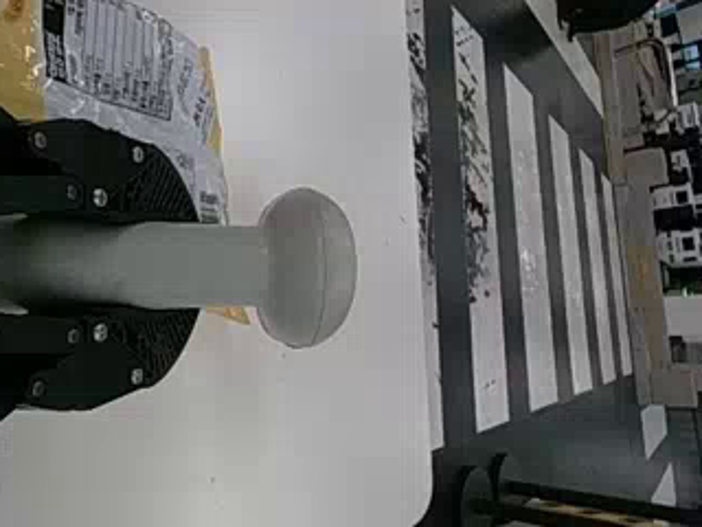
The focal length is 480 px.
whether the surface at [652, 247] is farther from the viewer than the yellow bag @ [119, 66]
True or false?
True.
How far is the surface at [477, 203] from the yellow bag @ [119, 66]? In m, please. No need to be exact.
2.5 m.
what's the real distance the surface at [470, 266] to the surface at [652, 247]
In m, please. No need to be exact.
5.8 m.
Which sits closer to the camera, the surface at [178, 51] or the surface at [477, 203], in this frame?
The surface at [178, 51].
